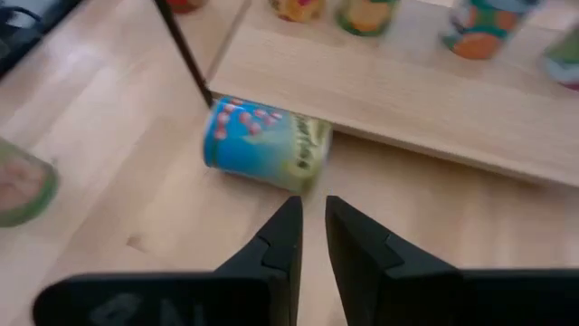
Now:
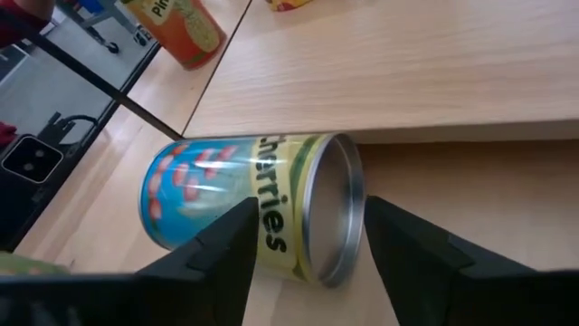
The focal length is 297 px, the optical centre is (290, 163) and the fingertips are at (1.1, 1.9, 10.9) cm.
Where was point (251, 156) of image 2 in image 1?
[292, 123]
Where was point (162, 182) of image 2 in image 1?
[230, 118]
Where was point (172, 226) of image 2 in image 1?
[233, 147]
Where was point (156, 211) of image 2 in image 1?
[221, 134]
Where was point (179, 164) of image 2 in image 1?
[242, 111]
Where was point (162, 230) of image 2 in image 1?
[221, 148]
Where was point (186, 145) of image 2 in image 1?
[240, 101]
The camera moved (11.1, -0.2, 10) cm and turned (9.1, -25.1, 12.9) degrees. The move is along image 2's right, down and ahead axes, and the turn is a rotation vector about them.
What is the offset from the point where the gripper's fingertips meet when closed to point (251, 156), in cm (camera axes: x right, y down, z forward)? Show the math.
In image 1: (292, 123)
Lens distortion: small
With the camera's turn undone = (292, 123) rotated by (-9.1, 25.1, -12.9) degrees = (425, 154)
Parallax in x = 425 − 251 = 174 px
Pixels from centre = 425 − 290 = 135 px
Depth = (focal length × move right − pixels from centre × move ahead) / parallax = (297 × 11.1 − 135 × 10) / 174 = (3296.7 − 1350) / 174 = 1946.7 / 174 = 11.2 cm
Right of the camera = (x − centre x) × depth / focal length = (251 − 290) × 11.2 / 297 = -1.5 cm
Down from the camera = (y − centre y) × depth / focal length = (156 − 163) × 11.2 / 297 = -0.3 cm
From the fingertips = (right, down, depth) − fingertips = (-1.5, -0.3, 11.2) − (1.1, 1.9, 10.9) = (-2.6, -2.2, 0.3) cm
Between the fingers? no
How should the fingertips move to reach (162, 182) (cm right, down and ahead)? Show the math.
In image 1: (230, 118)
Lens distortion: small
With the camera's turn undone = (230, 118) rotated by (-9.1, 25.1, -12.9) degrees = (358, 165)
Parallax in x = 358 − 162 = 196 px
Pixels from centre = 358 − 290 = 68 px
Depth = (focal length × move right − pixels from centre × move ahead) / parallax = (297 × 11.1 − 68 × 10) / 196 = (3296.7 − 680) / 196 = 2616.7 / 196 = 13.4 cm
Right of the camera = (x − centre x) × depth / focal length = (162 − 290) × 13.4 / 297 = -5.8 cm
Down from the camera = (y − centre y) × depth / focal length = (182 − 163) × 13.4 / 297 = 0.9 cm
From the fingertips = (right, down, depth) − fingertips = (-5.8, 0.9, 13.4) − (1.1, 1.9, 10.9) = (-6.9, -1.0, 2.5) cm
Between the fingers? no
